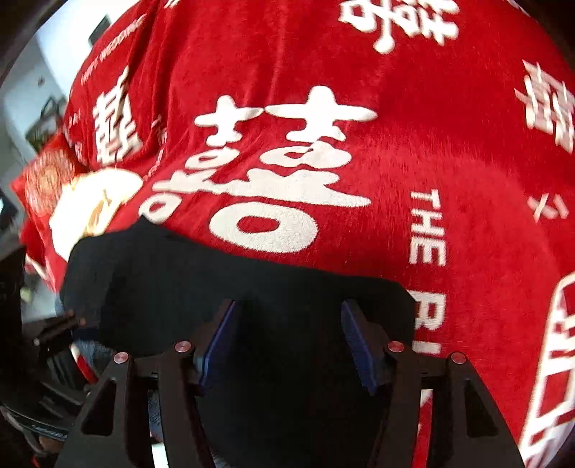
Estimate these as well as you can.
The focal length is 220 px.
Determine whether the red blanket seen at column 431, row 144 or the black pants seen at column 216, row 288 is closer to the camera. The black pants.
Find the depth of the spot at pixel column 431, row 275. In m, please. Approx. 0.149 m.
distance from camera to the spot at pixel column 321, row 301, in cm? Approx. 13.6 cm.
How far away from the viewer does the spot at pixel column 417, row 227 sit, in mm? Approx. 179 mm.
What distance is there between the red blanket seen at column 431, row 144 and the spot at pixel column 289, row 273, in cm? Approx. 29.2 cm.
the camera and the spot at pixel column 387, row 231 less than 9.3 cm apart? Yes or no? No.
